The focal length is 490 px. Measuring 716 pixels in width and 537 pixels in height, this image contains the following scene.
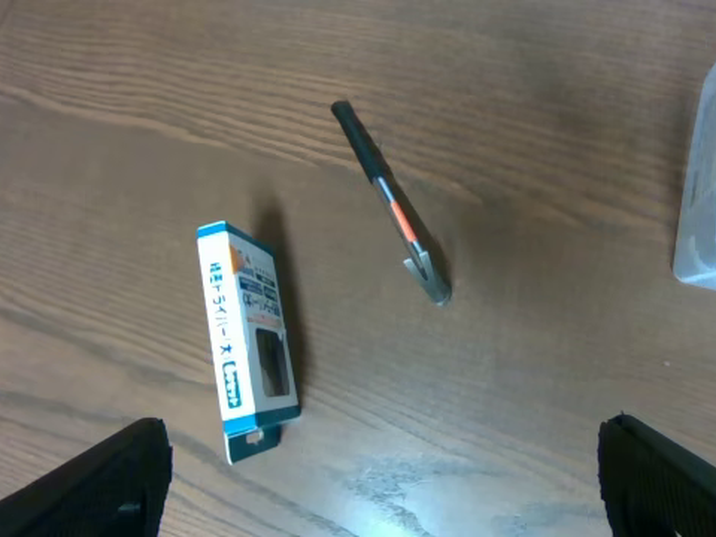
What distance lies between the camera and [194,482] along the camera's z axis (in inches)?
14.61

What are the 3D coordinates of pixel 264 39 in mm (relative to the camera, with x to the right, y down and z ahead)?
(-83, -205, 441)

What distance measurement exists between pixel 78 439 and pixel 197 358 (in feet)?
0.382

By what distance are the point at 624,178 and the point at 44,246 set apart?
0.486m

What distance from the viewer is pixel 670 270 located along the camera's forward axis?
1.057 feet

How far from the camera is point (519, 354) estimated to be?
0.335 m

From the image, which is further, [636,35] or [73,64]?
[73,64]

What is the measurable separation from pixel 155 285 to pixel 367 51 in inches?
10.45

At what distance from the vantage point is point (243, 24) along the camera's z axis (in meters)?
0.450

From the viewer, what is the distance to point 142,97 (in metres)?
0.458

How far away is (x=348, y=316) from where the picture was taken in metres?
0.369

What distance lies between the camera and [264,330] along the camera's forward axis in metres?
0.334

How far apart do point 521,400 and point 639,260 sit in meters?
0.131

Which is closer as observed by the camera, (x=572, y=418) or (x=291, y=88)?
(x=572, y=418)

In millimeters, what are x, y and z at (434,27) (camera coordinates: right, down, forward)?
(65, -204, 405)

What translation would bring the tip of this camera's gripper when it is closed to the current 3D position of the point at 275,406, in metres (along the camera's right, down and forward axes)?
(-0.060, 0.056, 0.226)

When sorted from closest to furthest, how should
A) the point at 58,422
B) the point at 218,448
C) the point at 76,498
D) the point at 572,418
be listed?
the point at 76,498, the point at 572,418, the point at 218,448, the point at 58,422

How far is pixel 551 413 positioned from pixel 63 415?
38.0 cm

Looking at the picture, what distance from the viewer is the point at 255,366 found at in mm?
309

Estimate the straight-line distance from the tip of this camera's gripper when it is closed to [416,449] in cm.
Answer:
26.3

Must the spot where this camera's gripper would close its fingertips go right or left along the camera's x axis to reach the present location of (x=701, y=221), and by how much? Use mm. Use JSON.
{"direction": "right", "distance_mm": 188}

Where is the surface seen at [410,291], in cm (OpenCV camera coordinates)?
(4.0, 1.7, 36.2)

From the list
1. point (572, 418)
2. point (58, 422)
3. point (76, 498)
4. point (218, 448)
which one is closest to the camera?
point (76, 498)

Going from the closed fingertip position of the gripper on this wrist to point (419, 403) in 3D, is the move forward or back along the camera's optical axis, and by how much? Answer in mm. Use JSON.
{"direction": "forward", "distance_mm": 249}

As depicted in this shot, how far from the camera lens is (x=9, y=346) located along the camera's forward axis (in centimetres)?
43.4

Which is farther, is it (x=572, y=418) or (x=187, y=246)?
(x=187, y=246)

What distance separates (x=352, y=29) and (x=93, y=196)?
27.2 cm
